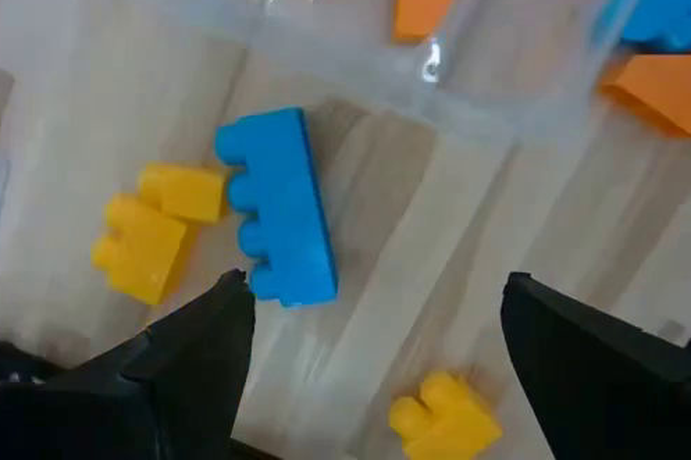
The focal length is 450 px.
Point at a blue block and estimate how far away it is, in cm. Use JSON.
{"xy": [262, 145], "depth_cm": 28.0}
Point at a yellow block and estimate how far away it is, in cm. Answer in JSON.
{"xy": [182, 189], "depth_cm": 28.8}
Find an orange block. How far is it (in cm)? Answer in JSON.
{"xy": [420, 10], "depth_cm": 25.5}
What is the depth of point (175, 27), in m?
0.296
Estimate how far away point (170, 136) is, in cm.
31.2
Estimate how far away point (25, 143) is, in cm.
31.8
